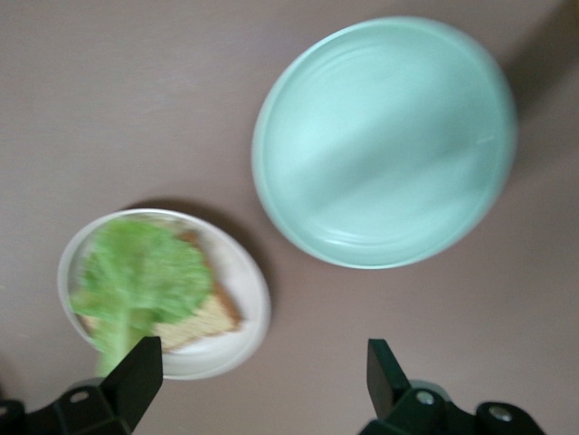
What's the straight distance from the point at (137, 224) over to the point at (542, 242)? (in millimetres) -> 376
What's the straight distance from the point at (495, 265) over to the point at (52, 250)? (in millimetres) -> 441
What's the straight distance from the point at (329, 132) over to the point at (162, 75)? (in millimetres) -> 143
